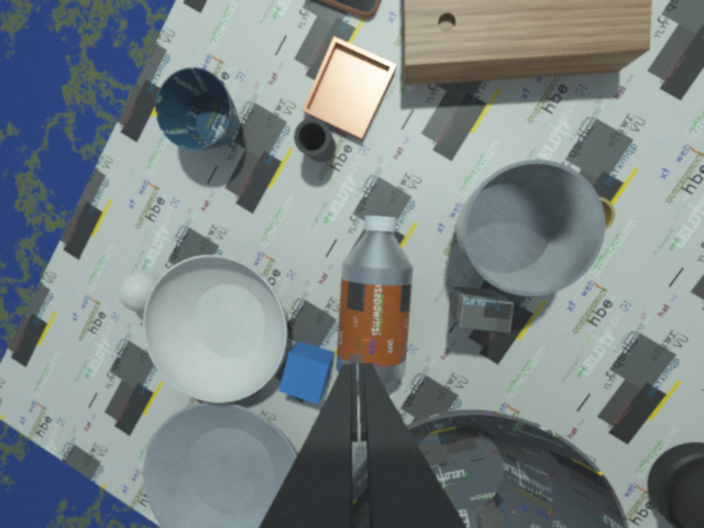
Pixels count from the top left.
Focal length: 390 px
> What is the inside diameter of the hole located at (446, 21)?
about 15 mm
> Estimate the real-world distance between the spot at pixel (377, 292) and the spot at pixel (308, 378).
about 118 mm
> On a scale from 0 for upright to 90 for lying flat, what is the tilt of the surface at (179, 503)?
about 59°
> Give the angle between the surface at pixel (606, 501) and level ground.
about 69°
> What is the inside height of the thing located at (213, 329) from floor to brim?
about 37 mm
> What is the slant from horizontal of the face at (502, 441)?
about 54°
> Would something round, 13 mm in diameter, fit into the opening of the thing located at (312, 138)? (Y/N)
Y
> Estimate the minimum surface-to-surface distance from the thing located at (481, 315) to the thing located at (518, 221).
about 10 mm
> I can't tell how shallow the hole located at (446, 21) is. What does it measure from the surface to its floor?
about 7 mm
